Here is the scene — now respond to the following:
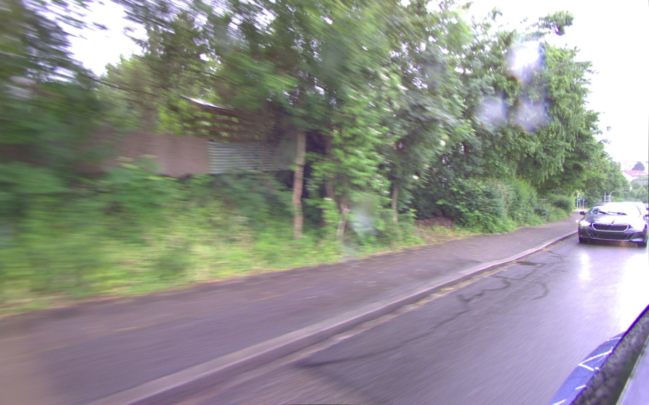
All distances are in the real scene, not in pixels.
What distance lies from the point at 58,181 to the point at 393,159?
737cm

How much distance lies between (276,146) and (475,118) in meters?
8.57

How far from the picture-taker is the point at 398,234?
28.4ft

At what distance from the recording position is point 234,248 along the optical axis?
6306 millimetres

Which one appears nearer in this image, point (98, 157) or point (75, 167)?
point (98, 157)

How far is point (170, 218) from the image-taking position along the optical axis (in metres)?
7.09

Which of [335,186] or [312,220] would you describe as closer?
[335,186]

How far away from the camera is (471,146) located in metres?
13.4

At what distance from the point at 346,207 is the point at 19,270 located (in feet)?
19.7

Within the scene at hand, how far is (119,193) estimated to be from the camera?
5.61m

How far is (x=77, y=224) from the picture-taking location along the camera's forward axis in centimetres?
547

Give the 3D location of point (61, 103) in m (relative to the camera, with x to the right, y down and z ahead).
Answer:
(-4.31, -1.53, 5.59)

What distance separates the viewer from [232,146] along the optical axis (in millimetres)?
9643

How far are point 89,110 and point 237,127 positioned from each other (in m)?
3.81

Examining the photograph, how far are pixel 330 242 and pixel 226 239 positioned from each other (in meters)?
2.25

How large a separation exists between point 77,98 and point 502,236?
1297cm

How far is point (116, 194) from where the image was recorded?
562 centimetres

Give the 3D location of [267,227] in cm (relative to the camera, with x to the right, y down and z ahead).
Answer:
(-124, 65, 789)

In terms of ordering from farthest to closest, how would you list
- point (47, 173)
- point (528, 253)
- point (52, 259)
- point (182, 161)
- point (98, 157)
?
point (528, 253), point (182, 161), point (98, 157), point (47, 173), point (52, 259)

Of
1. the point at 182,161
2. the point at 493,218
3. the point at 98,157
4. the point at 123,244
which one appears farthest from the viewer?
the point at 493,218

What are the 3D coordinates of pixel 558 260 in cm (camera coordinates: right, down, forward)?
(602, 150, 847)

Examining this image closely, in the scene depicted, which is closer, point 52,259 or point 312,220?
point 52,259

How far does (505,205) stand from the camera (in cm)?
1330
